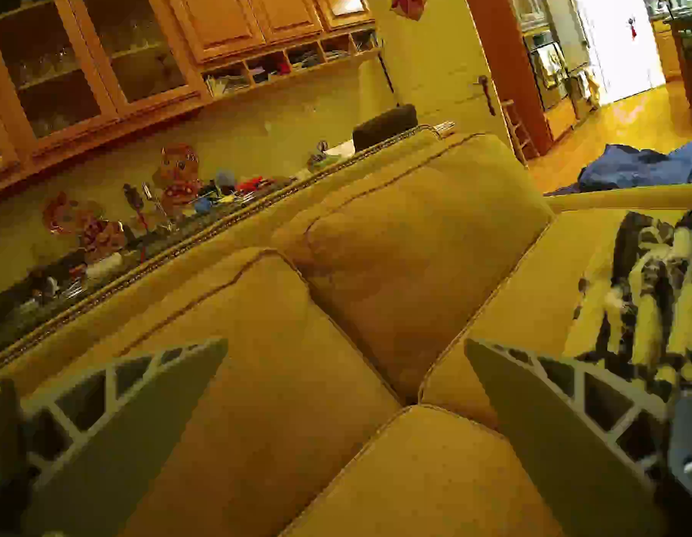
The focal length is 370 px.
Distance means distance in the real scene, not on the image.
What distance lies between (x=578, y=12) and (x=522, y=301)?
5.054 metres

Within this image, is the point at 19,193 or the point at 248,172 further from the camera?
the point at 248,172

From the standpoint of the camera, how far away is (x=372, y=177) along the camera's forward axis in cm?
72.8

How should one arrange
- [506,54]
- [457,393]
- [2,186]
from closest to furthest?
[457,393]
[2,186]
[506,54]

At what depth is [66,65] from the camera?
52.98 inches

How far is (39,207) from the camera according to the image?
1.548m

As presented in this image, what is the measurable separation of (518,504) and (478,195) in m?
0.545

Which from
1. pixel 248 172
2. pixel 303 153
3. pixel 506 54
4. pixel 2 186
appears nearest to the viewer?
pixel 2 186

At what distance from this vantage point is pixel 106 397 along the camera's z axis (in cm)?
7.3

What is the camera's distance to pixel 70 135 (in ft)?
4.479

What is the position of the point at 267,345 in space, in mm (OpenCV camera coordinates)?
(-98, 99, 470)

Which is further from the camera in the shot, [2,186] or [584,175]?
[584,175]

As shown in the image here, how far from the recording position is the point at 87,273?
51.41 inches

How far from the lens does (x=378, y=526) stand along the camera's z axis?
345 millimetres

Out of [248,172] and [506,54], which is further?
[506,54]

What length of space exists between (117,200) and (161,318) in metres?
1.636

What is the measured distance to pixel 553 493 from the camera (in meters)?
0.074

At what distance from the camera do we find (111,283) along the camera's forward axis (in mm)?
610

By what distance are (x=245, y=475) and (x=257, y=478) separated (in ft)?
0.046

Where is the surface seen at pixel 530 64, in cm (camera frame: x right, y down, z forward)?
(161.8, -175.5, 295.0)

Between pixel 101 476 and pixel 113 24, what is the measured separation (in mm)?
2065

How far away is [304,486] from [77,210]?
1.835m

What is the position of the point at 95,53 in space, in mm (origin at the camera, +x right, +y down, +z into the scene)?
(-1093, -920, 1381)
